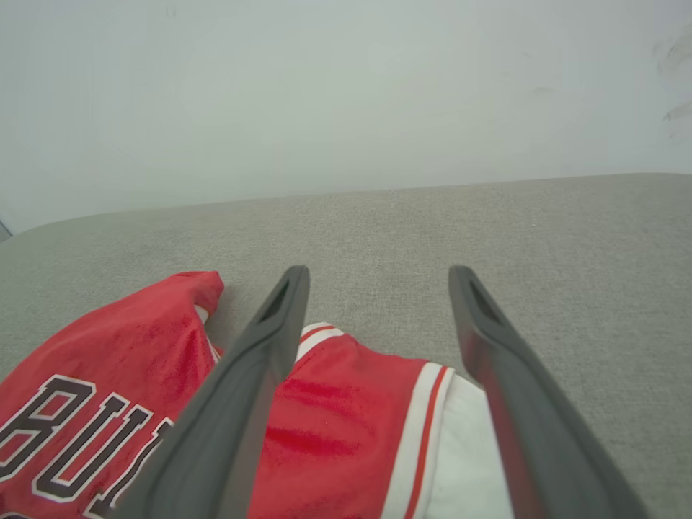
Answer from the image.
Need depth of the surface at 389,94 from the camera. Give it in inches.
approx. 21.4 in
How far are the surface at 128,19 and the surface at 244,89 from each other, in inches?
approx. 7.9 in
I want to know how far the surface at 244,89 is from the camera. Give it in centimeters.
approx. 58.5 cm
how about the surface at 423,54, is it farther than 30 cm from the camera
yes
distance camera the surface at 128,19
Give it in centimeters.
approx. 55.6 cm
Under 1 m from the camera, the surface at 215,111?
yes
